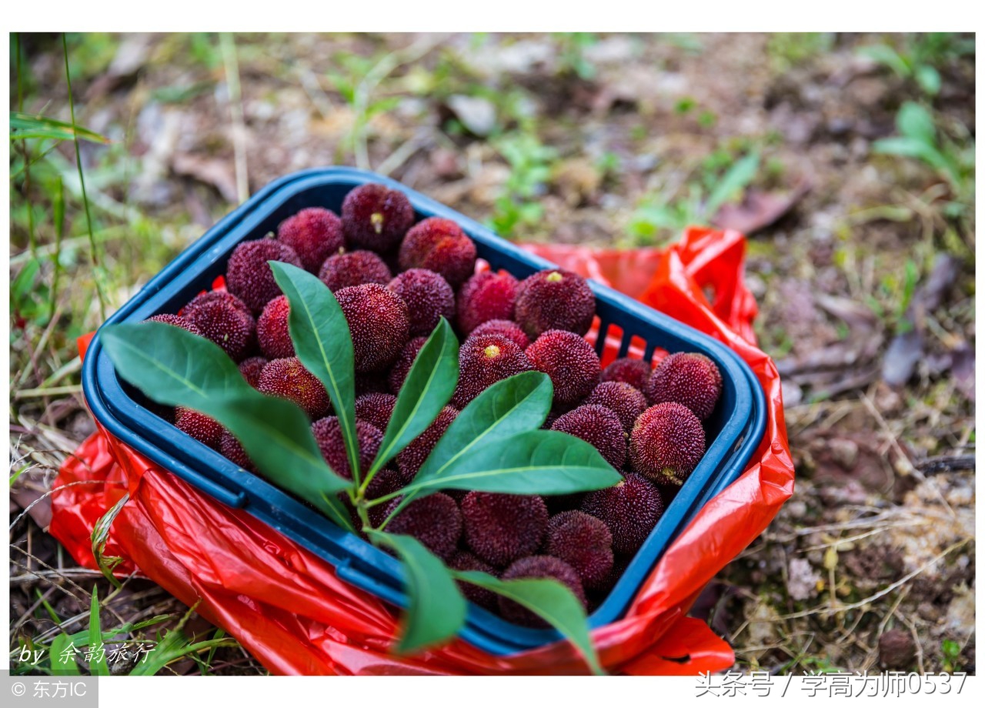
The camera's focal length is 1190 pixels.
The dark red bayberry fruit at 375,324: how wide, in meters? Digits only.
0.03
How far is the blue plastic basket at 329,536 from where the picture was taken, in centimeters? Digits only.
37
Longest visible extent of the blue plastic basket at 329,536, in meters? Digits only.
0.22
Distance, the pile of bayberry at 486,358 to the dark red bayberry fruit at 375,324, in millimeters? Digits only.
40
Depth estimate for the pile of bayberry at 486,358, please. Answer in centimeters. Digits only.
41
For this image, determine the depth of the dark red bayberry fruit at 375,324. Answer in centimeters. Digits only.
41
